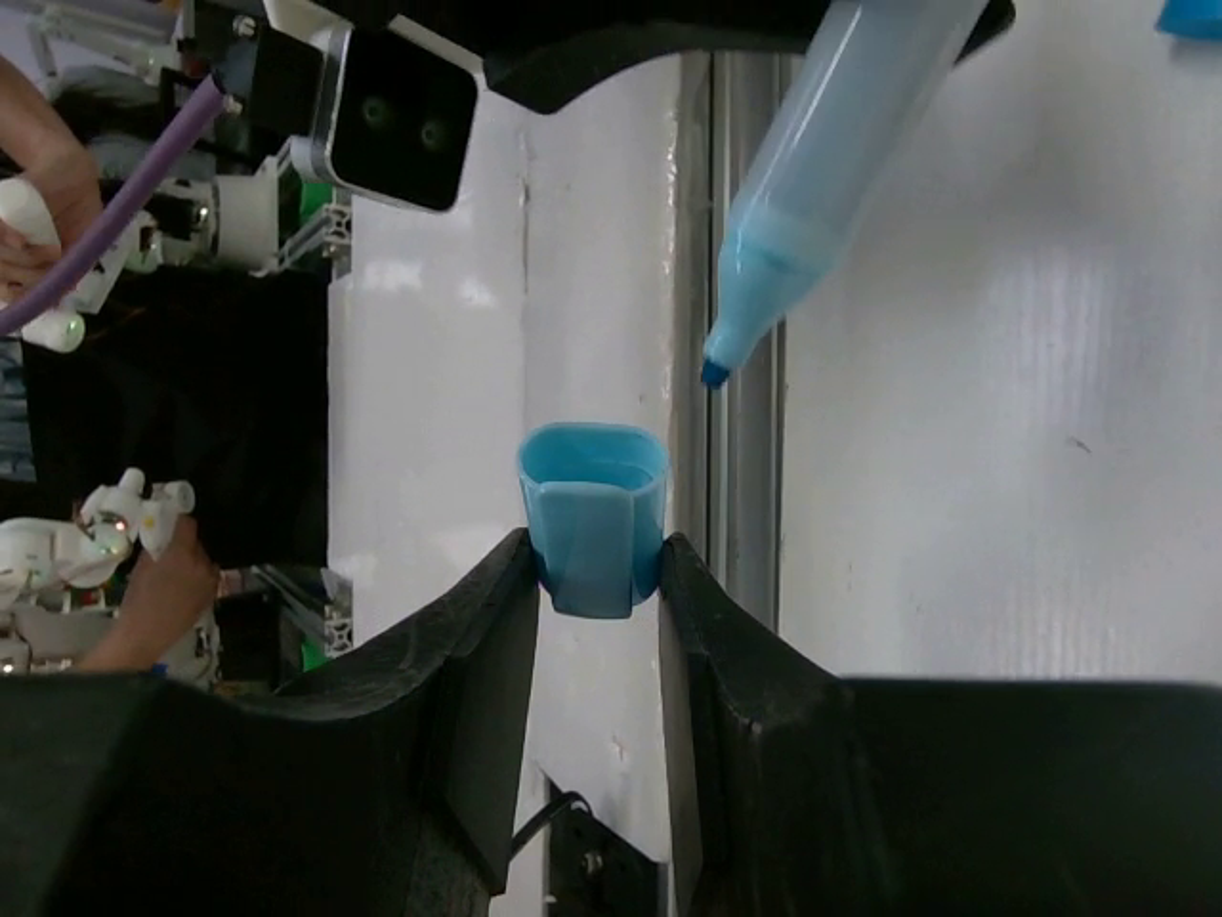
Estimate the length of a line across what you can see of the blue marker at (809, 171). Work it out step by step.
Real size ≈ 1.6 cm
Endpoints: (763, 144), (863, 203)
Apparent size = √((863 − 763)² + (203 − 144)²) = 116 px
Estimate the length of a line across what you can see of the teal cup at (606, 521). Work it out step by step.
Real size ≈ 2.2 cm
Endpoints: (527, 521), (663, 521)
Apparent size = 663 − 527 = 136 px
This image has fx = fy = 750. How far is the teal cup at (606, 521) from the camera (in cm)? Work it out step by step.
Distance = focal length × real size ÷ apparent size = 750 × 2.2 ÷ 136 = 12.1 cm
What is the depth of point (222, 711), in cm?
4.0
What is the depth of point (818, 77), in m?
0.097
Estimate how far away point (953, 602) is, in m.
0.237
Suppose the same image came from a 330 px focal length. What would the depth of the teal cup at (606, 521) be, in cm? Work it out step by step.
Distance = focal length × real size ÷ apparent size = 330 × 2.2 ÷ 136 = 5.3 cm
